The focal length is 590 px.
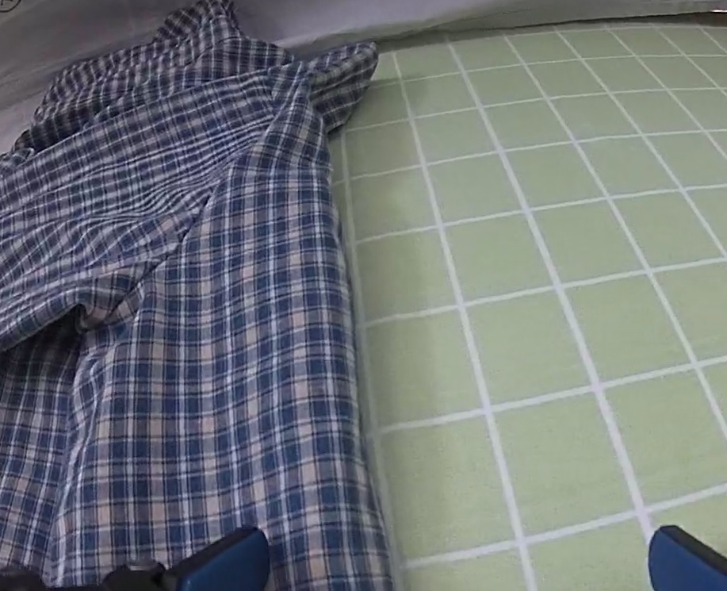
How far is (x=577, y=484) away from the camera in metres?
0.167

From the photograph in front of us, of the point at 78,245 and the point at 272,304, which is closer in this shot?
the point at 272,304

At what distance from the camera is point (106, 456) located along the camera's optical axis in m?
0.167

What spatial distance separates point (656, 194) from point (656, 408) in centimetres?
11.3

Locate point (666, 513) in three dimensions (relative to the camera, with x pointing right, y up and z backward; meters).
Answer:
(0.090, -0.064, -0.153)

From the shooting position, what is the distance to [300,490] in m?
0.156

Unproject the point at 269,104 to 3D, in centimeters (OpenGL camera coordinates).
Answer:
(-5.3, 10.4, -30.9)

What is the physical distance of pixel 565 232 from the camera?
0.779ft

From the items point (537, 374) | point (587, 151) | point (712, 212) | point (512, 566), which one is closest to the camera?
point (512, 566)

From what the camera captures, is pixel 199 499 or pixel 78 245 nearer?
pixel 199 499

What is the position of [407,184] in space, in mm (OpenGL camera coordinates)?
(20, 52, -277)

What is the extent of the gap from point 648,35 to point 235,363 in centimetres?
34.8

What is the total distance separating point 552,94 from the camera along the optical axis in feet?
1.022

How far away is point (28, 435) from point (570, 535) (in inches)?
7.48

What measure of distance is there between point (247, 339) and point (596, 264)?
0.445 feet

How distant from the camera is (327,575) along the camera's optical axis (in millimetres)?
142

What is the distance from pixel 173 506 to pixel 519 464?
0.109 metres

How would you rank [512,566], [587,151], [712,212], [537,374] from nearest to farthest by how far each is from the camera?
1. [512,566]
2. [537,374]
3. [712,212]
4. [587,151]

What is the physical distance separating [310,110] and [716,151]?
200mm

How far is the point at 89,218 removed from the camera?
0.846ft

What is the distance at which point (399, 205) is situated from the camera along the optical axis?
26.8 centimetres

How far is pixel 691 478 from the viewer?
0.159 metres

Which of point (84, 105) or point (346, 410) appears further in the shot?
point (84, 105)
